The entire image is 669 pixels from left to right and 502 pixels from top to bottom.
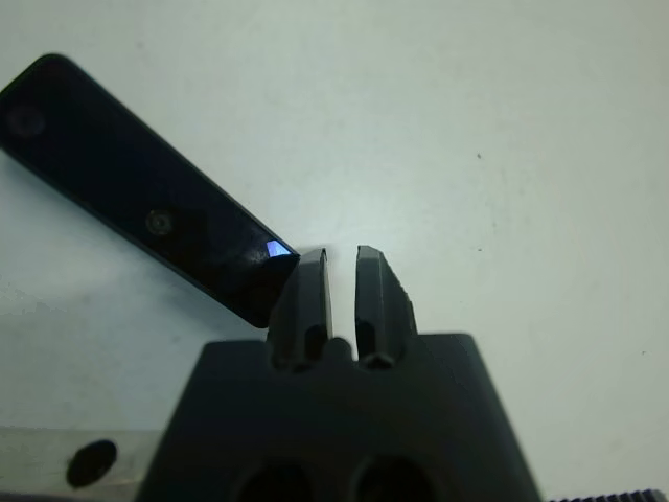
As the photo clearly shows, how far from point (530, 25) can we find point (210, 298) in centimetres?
22.3

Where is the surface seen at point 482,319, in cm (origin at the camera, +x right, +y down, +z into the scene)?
(7.7, 2.9, 17.5)

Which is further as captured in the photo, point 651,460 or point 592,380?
point 651,460

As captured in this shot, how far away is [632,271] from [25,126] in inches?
14.40

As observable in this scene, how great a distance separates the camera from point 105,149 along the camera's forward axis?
0.284 ft

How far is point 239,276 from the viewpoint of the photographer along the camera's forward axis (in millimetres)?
107

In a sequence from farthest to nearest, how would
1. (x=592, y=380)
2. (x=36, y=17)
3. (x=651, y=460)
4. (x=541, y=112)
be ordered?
(x=651, y=460) → (x=592, y=380) → (x=541, y=112) → (x=36, y=17)

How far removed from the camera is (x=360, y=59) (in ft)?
0.42

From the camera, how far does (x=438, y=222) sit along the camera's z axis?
155 millimetres

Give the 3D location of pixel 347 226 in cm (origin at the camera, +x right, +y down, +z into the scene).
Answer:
(0.1, -1.8, 13.2)

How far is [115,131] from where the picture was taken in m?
0.09

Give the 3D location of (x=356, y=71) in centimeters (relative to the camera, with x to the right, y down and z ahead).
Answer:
(0.5, -8.2, 12.8)

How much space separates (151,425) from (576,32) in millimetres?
310

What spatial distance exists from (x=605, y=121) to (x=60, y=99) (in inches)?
11.82

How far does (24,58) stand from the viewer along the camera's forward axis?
8.1cm

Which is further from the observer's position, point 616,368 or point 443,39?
point 616,368

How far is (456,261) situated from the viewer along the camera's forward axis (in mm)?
163

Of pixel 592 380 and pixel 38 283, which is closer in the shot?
pixel 38 283

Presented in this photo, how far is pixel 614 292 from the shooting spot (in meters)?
0.24

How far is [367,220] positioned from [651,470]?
0.44m

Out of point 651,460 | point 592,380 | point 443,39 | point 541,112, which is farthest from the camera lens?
point 651,460

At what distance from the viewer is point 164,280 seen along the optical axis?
0.337ft

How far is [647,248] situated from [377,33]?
11.38 inches
